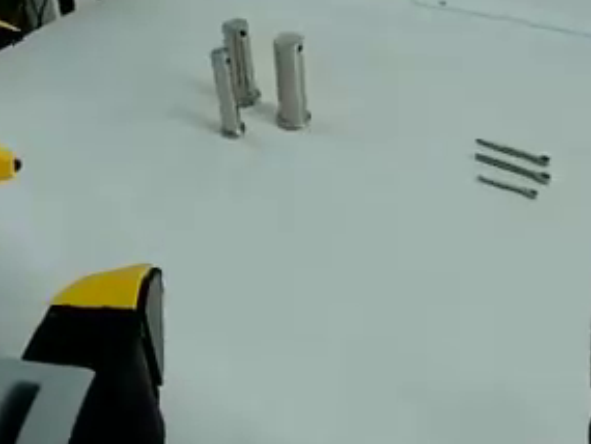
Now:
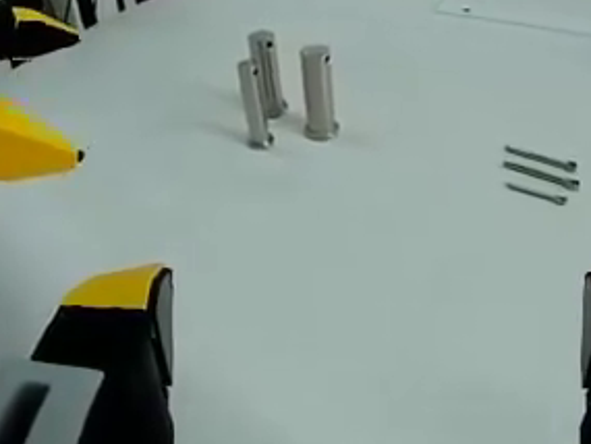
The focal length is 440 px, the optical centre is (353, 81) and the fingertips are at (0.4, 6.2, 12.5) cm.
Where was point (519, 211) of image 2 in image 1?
[491, 205]
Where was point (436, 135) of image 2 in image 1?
[409, 127]
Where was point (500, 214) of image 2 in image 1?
[473, 209]
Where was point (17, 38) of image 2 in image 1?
out of view
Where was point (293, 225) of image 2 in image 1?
[266, 215]
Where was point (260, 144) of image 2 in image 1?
[232, 133]
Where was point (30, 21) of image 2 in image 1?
out of view
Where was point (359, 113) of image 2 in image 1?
[332, 102]
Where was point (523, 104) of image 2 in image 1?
[499, 99]
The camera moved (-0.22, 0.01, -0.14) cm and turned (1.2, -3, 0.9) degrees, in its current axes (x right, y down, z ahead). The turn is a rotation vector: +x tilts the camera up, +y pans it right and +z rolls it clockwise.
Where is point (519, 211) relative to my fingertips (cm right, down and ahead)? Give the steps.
Match in image 1: (491, 205)
Lens distortion: too large to triangulate
Estimated depth ≈ 23.3 cm
Right of the camera ≈ 9.6 cm
Down from the camera ≈ 7.5 cm
Offset = (right, down, depth) − fingertips = (9.6, 7.5, 23.3) − (0.4, 6.2, 12.5) = (9.2, 1.3, 10.8) cm
Would closing now pinch that exact spot? no
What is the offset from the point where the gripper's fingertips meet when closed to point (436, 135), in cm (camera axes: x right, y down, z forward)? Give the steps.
Match in image 1: (409, 127)
Lens distortion: small
Without the rotation = (409, 127) rotated by (-1.2, 3, -0.9) degrees = (434, 136)
Disparity in x = 434 − 436 = -2 px, too small to triangulate
Estimated depth ≈ 30.4 cm
Right of the camera = (x − centre x) × depth ÷ focal length = (436 − 353) × 30.4 ÷ 440 = 5.7 cm
Down from the camera = (y − centre y) × depth ÷ focal length = (135 − 81) × 30.4 ÷ 440 = 3.7 cm
Offset = (right, down, depth) − fingertips = (5.7, 3.7, 30.4) − (0.4, 6.2, 12.5) = (5.3, -2.5, 17.9) cm
Would closing now pinch that exact spot? no
